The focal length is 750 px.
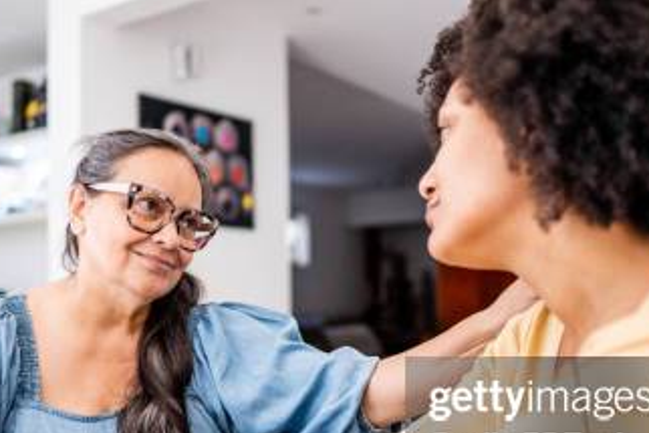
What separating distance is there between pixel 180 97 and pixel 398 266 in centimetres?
971

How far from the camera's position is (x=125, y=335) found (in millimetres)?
1320

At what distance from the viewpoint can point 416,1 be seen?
4463mm

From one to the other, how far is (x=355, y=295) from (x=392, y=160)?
12.8 ft

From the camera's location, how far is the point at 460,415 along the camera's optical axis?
105 cm

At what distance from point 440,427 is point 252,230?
3.30 metres

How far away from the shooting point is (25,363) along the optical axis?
1.21 meters

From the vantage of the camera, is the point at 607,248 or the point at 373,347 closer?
the point at 607,248

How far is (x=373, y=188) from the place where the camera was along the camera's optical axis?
1275 cm

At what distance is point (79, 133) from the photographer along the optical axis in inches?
136

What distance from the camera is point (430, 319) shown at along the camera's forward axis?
12566 millimetres

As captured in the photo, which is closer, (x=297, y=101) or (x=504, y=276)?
(x=504, y=276)

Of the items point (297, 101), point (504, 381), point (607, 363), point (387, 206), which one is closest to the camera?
point (607, 363)

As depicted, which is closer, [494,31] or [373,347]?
[494,31]

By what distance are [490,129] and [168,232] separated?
70 cm

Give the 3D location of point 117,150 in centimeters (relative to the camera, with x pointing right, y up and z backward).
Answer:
(-37, 12, -135)

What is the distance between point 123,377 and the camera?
1287mm

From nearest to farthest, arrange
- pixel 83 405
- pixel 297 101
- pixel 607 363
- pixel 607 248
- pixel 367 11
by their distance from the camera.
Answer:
pixel 607 363
pixel 607 248
pixel 83 405
pixel 367 11
pixel 297 101

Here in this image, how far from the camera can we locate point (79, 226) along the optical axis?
140 cm

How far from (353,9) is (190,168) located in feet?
11.0

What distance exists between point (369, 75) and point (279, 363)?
4.70 m

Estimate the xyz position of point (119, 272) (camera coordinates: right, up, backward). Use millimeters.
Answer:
(-359, -99, -1299)

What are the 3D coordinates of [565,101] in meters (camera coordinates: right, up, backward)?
(0.22, 0.11, -0.72)
